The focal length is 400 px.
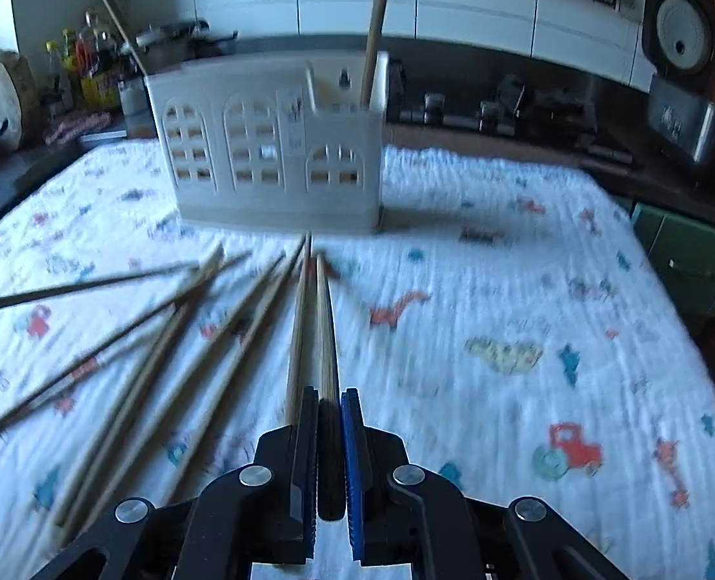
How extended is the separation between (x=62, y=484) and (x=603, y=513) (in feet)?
0.941

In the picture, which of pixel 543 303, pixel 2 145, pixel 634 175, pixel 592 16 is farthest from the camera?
pixel 592 16

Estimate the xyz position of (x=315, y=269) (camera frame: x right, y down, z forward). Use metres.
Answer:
(-0.030, -0.015, 0.284)

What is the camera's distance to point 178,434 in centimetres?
18.5

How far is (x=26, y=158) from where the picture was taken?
0.627m

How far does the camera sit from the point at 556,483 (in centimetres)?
16.9

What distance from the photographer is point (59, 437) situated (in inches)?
6.78

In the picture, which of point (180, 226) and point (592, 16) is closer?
point (180, 226)

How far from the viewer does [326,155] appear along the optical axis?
0.290 meters

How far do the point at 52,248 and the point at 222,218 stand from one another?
0.639 feet

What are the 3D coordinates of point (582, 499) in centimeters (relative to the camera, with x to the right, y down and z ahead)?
(11.9, 10.6, 16.0)

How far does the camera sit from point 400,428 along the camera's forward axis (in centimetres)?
19.6

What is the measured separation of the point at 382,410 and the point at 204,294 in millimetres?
152

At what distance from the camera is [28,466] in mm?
153

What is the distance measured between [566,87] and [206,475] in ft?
3.946

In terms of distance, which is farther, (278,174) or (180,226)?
(180,226)

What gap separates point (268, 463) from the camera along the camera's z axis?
8.4 cm
